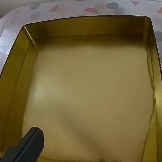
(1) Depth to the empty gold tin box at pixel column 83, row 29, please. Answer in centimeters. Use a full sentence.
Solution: Measured from the camera, the empty gold tin box at pixel column 83, row 29 is 35.0 centimeters away.
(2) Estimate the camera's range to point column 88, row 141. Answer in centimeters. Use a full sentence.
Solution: The depth of point column 88, row 141 is 25.6 centimeters.
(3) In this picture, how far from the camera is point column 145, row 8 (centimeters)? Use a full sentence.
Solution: In this image, the depth of point column 145, row 8 is roughly 37.5 centimeters.
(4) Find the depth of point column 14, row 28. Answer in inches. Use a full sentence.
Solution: The depth of point column 14, row 28 is 17.4 inches.
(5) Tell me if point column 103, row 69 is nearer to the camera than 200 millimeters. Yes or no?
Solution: no
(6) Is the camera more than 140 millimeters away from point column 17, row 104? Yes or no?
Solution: yes
